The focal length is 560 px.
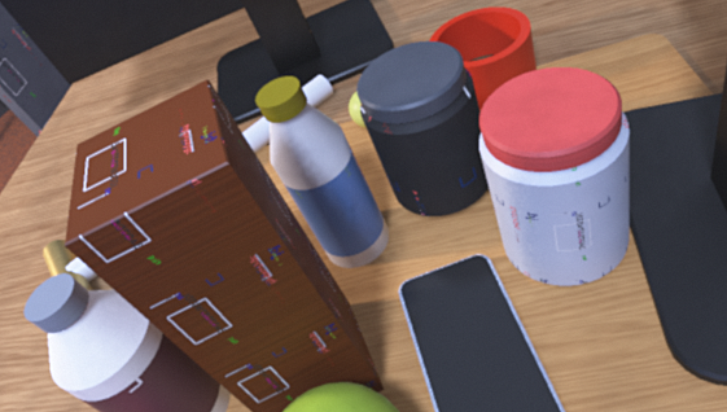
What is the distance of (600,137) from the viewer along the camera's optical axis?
0.922 feet

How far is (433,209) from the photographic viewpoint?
42.8cm

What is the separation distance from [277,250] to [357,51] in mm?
429

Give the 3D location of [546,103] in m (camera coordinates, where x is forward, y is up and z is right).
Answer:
(0.308, 0.057, 0.100)

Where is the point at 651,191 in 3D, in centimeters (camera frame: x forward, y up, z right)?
(38.2, 1.1, 19.4)

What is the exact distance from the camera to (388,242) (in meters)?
0.44

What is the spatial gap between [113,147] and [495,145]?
0.632 ft

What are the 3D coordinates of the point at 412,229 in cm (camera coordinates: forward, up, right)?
(44.0, -1.8, 3.8)

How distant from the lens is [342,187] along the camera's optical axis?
1.239 feet

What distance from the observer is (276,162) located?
1.200 ft

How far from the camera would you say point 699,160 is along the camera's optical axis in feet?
1.27

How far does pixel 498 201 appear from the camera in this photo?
33.8 centimetres

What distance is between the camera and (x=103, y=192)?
0.753 feet

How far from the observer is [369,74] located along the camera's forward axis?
15.64 inches
